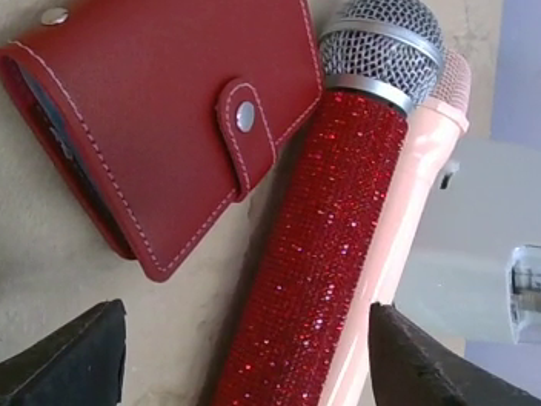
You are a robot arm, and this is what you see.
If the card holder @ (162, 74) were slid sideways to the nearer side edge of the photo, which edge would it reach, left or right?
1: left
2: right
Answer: 1: left
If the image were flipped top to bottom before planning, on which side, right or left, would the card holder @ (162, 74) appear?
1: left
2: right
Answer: 1: left
